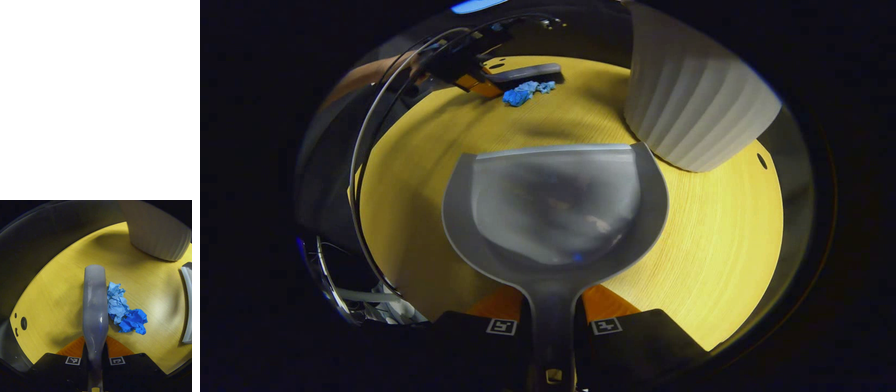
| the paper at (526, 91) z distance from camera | 24.3 centimetres |
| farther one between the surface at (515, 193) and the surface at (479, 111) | the surface at (479, 111) |
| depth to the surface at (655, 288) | 13.3 centimetres |
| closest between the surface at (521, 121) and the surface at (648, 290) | the surface at (648, 290) |
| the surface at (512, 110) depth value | 24.9 centimetres |
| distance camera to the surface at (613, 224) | 15.0 centimetres |
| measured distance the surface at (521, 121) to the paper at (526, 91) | 7.6 centimetres |
